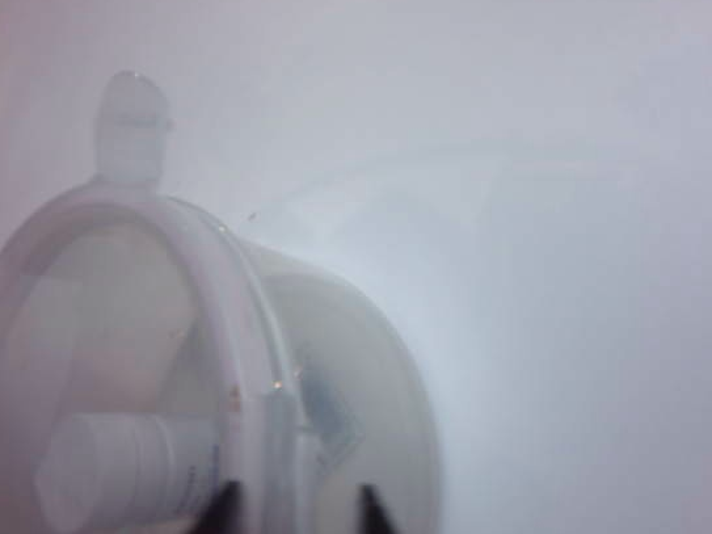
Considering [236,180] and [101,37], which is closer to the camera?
[236,180]

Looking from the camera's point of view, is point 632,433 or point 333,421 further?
point 333,421

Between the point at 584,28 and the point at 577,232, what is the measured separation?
5.9 cm

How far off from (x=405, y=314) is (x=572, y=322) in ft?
0.167

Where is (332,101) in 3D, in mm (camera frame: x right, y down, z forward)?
(-9, -63, 225)

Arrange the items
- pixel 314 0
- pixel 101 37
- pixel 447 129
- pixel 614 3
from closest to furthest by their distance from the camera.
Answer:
pixel 614 3 → pixel 447 129 → pixel 314 0 → pixel 101 37

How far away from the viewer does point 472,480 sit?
0.163 metres

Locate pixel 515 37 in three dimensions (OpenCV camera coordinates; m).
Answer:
(0.048, -0.070, 0.180)

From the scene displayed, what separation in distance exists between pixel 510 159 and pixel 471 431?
3.08 inches

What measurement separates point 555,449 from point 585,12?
0.392 ft

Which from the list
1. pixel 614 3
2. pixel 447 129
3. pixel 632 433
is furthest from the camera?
pixel 447 129

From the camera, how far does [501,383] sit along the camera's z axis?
16.3 centimetres

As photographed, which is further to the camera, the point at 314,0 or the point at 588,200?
the point at 314,0

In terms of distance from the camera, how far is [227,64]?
27.3 cm

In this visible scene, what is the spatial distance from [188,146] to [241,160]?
0.139ft

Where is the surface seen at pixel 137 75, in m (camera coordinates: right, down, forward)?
(-0.119, -0.104, 0.323)

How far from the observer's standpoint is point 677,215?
0.472 ft

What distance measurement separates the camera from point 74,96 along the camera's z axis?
370mm

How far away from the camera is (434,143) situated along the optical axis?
0.192 m

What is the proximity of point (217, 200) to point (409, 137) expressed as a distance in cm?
10.0

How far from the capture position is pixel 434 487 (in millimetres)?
171

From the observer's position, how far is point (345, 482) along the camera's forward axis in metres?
0.194

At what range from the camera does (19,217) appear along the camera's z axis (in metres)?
0.387
